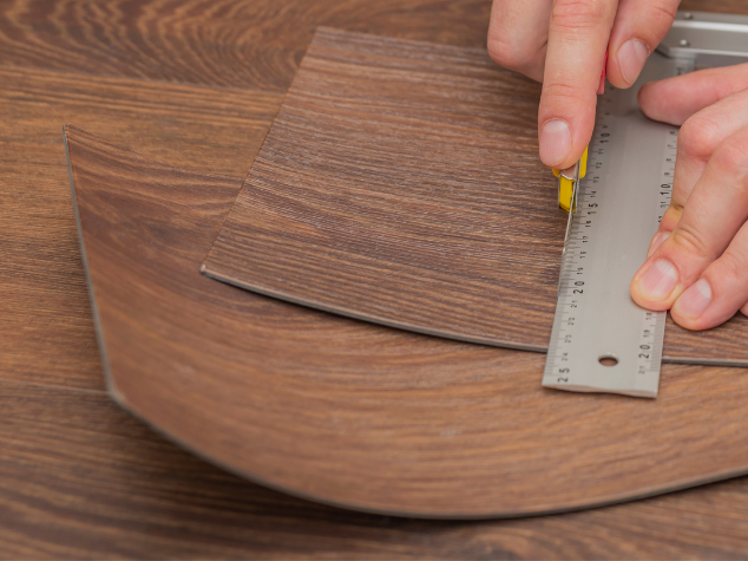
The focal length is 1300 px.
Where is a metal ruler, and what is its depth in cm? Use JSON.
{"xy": [644, 197], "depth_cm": 52.2}
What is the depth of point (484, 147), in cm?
54.1
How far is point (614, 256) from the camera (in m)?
0.497
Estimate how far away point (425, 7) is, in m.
0.640
